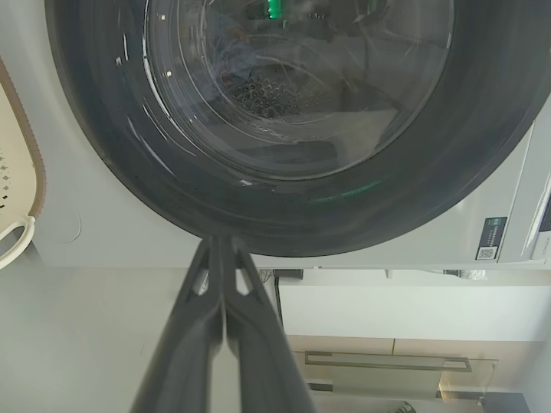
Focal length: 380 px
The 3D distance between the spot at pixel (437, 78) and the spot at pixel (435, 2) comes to 6.7cm.
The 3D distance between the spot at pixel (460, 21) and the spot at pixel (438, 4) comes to 2.4cm.
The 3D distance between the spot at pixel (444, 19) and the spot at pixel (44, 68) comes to 39.0cm.
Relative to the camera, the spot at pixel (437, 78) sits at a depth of 37.8cm.
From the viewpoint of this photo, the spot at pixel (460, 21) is 34.0cm away.
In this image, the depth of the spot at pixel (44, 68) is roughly 36.0cm.
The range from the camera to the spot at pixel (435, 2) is 34.5cm.
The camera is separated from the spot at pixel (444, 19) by 34.9cm.
